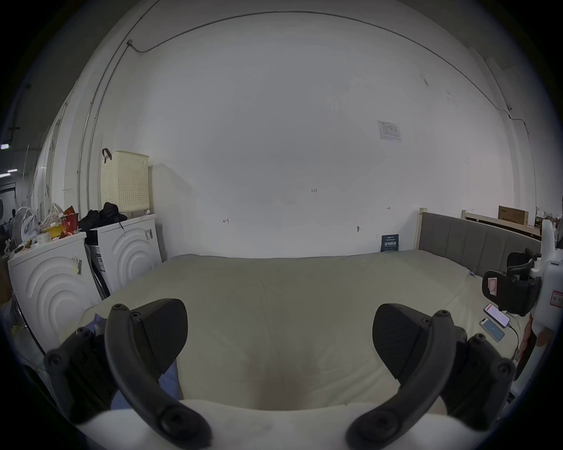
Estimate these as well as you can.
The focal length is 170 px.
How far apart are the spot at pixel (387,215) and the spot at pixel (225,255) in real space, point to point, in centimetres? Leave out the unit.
130.6

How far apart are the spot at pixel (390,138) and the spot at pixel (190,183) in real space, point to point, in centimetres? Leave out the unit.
162.5

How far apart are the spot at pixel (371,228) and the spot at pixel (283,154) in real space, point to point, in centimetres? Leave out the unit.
85.7

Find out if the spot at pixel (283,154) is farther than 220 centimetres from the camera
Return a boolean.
False

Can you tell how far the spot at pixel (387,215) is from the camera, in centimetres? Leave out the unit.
113.7

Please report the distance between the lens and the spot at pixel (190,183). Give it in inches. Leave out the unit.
44.6

